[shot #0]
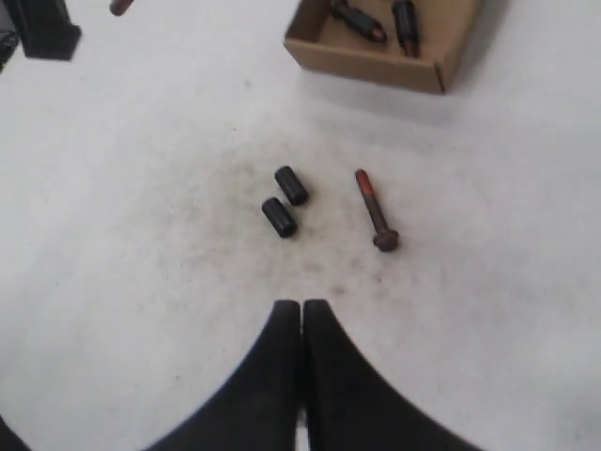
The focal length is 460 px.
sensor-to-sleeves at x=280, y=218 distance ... 38.9 centimetres
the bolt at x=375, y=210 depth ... 36.2 centimetres
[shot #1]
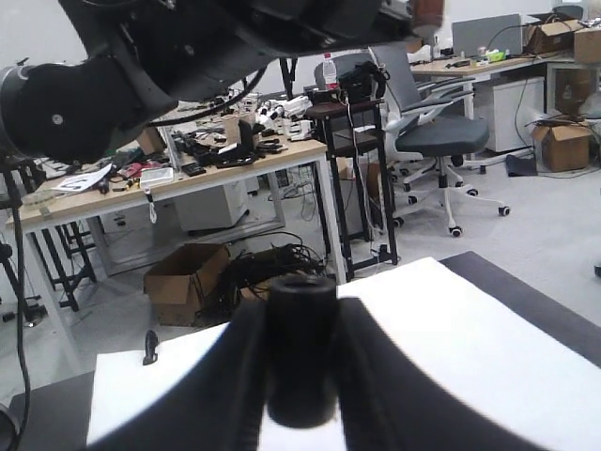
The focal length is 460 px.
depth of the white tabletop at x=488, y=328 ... 64.0 centimetres
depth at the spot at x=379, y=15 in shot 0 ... 45.0 centimetres
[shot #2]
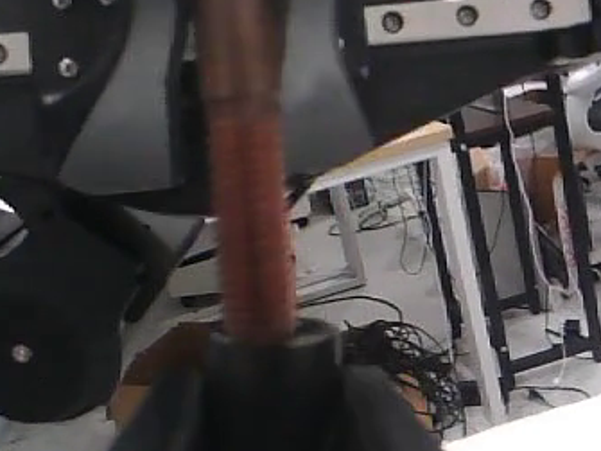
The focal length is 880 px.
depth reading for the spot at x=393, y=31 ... 17.5 centimetres
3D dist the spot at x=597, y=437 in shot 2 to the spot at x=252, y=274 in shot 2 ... 67.9 centimetres
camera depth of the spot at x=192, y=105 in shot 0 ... 51.1 centimetres
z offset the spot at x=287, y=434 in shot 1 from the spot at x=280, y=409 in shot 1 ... 42.2 centimetres
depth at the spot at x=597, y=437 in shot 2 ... 71.9 centimetres
